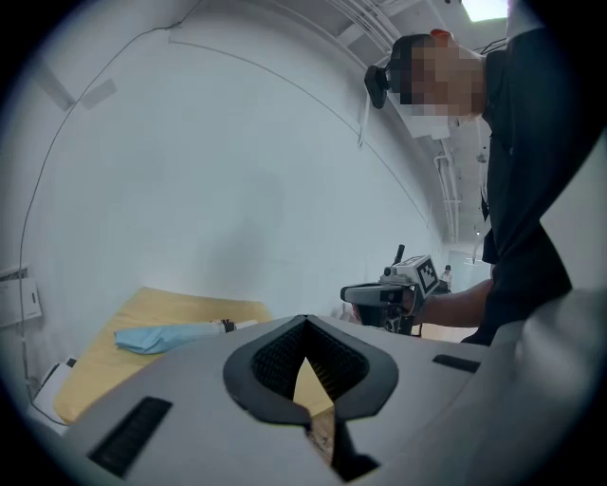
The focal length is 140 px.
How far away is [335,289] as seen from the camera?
105.6 centimetres

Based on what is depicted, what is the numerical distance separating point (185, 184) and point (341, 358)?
0.77 m

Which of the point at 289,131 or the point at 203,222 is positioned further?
the point at 289,131

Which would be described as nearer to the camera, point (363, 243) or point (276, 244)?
point (276, 244)

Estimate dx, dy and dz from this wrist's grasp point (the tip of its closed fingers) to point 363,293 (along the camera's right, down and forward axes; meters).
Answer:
(0.084, 0.025, 0.092)

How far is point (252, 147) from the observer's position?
637mm

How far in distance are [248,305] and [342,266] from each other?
71.6cm

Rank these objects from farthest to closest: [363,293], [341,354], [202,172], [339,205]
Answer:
[339,205]
[202,172]
[363,293]
[341,354]

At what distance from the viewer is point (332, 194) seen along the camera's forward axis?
0.94 meters

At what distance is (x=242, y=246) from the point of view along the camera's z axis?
68.3 centimetres

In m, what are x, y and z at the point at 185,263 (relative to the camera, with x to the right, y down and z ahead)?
(-0.544, 0.098, 0.551)

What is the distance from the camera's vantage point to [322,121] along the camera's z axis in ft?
2.72

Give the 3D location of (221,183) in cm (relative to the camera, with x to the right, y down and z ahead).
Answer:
(-38.3, -27.6, 59.4)

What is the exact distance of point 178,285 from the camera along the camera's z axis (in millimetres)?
540

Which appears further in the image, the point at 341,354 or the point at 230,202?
the point at 230,202

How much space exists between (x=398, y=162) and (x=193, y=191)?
206.6 cm

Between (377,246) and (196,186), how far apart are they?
145.3 centimetres

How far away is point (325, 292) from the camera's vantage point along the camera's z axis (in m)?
1.01

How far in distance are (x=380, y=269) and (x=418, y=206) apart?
1471 mm

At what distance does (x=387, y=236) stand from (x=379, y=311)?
1425 millimetres

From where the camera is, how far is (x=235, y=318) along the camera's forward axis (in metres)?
0.56

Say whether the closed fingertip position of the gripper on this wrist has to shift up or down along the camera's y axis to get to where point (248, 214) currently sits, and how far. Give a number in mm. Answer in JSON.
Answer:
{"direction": "up", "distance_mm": 194}

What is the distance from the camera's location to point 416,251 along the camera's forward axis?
2.05 metres

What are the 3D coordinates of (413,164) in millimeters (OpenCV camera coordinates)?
(1755, -1231, 1769)

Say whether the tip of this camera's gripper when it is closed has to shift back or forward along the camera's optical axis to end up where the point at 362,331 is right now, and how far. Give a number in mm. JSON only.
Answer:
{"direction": "back", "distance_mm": 31}

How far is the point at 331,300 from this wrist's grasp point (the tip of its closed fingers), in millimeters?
1040

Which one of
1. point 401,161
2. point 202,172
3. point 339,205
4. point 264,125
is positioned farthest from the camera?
point 401,161
